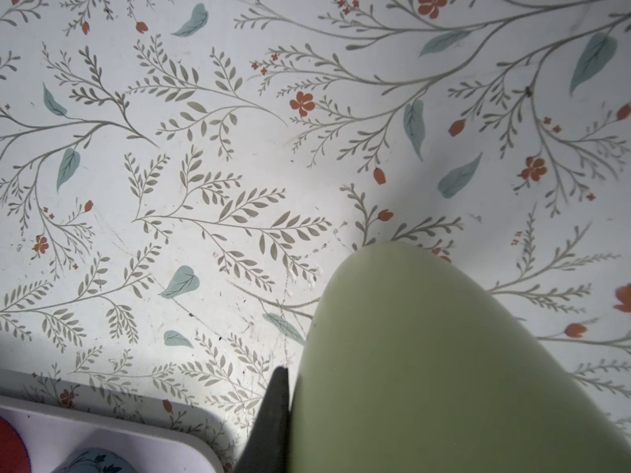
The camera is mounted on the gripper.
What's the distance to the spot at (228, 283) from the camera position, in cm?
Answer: It's roughly 18.2cm from the lens.
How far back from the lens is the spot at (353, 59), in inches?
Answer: The camera is 6.5in from the spot at (353, 59).
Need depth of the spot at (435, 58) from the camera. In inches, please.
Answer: Roughly 6.3in.
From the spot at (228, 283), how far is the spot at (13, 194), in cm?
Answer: 18.3cm
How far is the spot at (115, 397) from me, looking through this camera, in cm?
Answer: 19.6cm, roughly.
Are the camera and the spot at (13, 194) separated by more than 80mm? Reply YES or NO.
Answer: YES.
